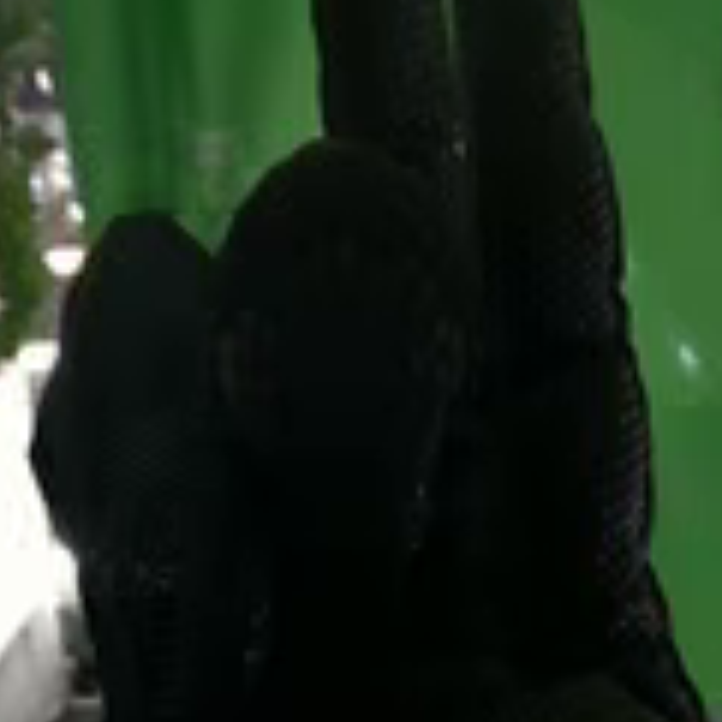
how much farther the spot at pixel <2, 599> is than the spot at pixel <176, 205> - 2.3 m.
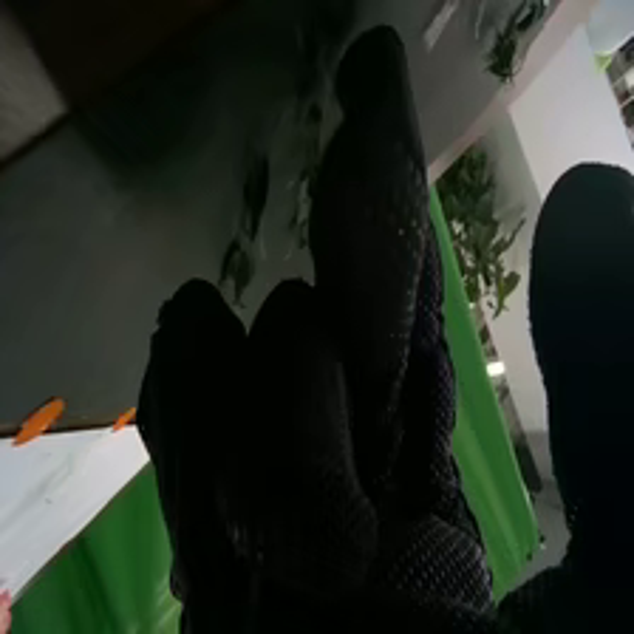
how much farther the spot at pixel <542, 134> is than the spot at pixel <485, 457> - 1.1 m.
